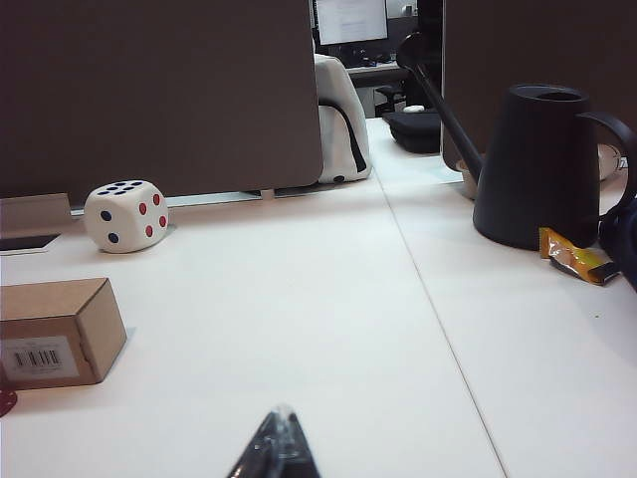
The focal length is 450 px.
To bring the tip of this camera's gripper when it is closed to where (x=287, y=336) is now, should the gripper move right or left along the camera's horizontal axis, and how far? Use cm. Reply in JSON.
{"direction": "left", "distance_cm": 2.5}

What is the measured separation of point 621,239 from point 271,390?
39.6cm

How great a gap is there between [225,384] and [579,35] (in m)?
0.677

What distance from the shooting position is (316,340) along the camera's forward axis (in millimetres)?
411

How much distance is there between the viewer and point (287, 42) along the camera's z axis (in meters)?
0.679

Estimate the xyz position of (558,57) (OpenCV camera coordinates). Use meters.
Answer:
(0.347, -0.267, 0.673)

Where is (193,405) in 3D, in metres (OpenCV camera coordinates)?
(-0.100, 0.128, 0.346)

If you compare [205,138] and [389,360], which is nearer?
[389,360]

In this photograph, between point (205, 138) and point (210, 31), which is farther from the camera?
point (205, 138)

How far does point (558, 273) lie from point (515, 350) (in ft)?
0.505

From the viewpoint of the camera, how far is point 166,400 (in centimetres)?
35.4

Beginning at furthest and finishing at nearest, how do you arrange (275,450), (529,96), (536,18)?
(536,18) > (529,96) > (275,450)

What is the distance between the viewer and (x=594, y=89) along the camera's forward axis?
0.686 metres

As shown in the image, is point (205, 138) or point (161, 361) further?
point (205, 138)

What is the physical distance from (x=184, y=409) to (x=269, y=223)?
1.240 ft

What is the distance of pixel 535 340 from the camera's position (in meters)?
0.386

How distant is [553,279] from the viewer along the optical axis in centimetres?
47.4

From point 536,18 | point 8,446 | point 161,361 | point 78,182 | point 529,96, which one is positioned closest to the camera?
point 8,446

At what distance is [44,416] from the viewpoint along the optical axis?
0.348m

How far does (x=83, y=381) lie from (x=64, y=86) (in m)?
0.510

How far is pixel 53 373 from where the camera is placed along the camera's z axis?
373mm

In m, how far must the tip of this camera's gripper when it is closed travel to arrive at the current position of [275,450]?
0.229

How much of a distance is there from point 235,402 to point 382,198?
0.475 m

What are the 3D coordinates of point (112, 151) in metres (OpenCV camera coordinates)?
(-0.343, -0.139, 0.739)

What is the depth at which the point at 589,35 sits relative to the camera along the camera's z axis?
65.7cm

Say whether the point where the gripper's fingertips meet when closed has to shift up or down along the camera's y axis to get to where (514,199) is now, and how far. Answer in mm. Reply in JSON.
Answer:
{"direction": "up", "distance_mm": 82}

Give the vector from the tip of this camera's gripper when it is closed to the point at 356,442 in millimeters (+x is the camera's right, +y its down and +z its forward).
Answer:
(31, 99, 207)
